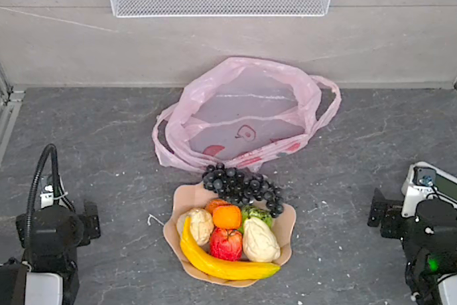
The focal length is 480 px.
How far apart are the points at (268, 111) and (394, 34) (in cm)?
34.8
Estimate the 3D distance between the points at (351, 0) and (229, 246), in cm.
60.1
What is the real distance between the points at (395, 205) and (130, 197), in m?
0.530
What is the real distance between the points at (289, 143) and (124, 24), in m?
0.470
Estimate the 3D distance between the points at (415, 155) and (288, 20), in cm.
42.2
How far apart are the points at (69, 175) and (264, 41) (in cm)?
54.8
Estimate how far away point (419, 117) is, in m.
1.175
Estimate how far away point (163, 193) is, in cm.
103.4
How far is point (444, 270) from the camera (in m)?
0.745
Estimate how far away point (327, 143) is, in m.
1.120
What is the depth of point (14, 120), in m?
1.177
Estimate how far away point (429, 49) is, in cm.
118.0
